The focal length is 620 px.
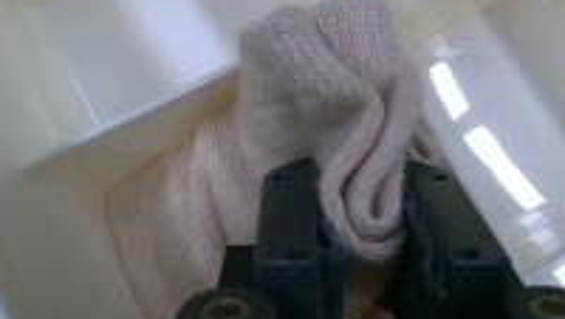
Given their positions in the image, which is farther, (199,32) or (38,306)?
(199,32)

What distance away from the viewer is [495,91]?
15.4 centimetres

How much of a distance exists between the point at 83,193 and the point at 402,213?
7.3cm

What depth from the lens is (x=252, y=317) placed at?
67 millimetres

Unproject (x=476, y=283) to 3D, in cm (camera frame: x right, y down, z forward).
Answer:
(2.3, 1.5, 7.2)

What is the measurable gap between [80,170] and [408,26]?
7.8cm

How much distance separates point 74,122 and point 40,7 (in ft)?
0.109

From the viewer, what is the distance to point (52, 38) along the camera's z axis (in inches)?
6.22

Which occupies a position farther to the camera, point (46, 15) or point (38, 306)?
point (46, 15)

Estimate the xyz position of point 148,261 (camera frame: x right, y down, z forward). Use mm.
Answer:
(-26, 20, 122)

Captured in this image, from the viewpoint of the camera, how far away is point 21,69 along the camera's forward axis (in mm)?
137

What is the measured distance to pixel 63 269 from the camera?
0.100m

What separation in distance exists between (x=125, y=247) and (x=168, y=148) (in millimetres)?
26

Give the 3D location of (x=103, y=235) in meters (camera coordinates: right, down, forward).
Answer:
(-0.037, 0.016, 0.128)

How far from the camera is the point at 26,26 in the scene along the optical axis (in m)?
0.155

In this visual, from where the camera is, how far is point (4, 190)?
9.2 cm

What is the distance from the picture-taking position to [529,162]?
15.0cm

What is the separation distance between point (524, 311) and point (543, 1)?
115mm

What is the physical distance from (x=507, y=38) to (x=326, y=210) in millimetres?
94

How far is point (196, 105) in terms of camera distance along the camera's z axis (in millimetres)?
96
